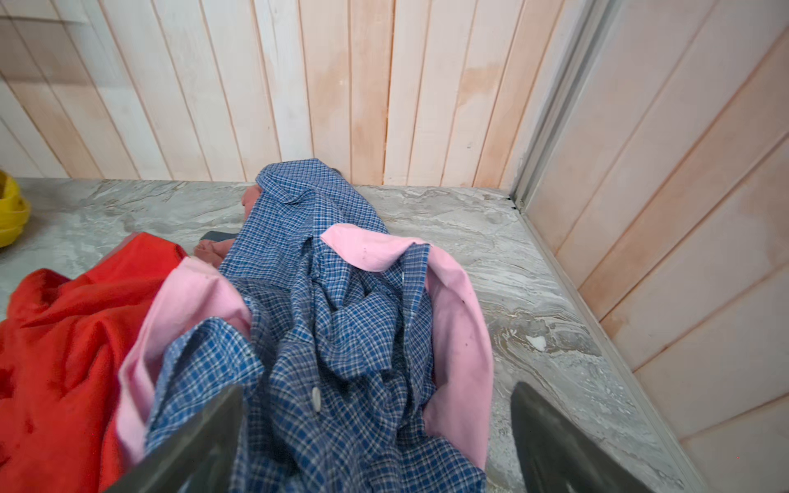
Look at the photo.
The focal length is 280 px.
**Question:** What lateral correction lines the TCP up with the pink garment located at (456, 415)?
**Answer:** 2.6 in right.

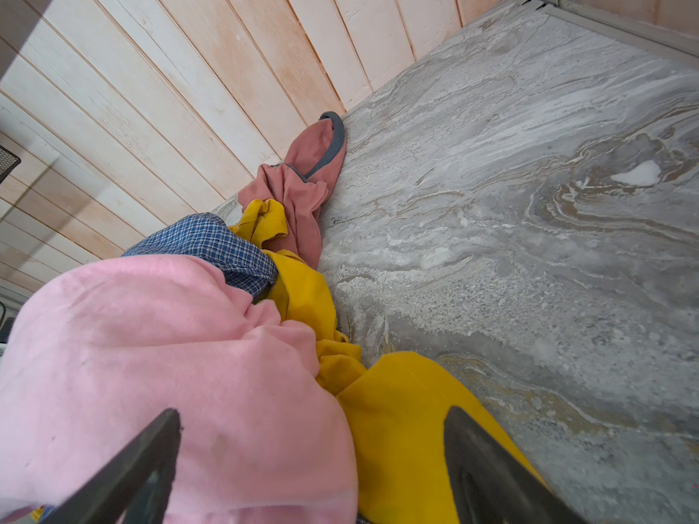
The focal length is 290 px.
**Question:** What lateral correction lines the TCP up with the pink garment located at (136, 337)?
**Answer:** 3.4 in left.

